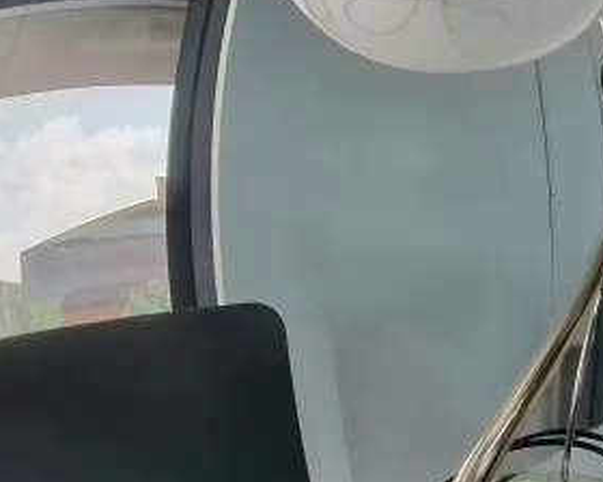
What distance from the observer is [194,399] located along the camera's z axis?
0.19m

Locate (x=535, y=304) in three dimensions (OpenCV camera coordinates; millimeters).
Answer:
(368, 85, 425)

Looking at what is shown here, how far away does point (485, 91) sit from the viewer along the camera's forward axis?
1.473 feet

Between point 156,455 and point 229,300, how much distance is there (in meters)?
0.13

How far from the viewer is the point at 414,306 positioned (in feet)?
1.15

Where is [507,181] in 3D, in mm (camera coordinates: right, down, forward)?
(296, -108, 439)

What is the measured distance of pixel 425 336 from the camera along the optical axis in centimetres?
34.6

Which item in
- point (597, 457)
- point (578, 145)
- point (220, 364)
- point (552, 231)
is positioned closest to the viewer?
point (220, 364)

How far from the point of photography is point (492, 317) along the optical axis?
0.39 metres

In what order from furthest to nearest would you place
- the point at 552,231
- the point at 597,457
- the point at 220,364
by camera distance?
the point at 552,231 > the point at 597,457 > the point at 220,364

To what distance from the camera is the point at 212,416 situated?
0.19m

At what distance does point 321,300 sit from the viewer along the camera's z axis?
0.31m

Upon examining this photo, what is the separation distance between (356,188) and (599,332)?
1.256 feet

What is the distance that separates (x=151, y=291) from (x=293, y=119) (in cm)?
35.3

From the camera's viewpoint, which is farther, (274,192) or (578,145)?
(578,145)

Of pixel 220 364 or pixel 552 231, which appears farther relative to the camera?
pixel 552 231

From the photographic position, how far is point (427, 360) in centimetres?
34.1

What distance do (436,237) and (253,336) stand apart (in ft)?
0.87

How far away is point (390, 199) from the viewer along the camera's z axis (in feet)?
1.20

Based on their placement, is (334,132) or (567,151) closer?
(334,132)

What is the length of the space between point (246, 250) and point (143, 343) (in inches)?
4.92

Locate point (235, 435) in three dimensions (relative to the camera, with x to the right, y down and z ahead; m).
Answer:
(-0.049, 0.116, 0.190)
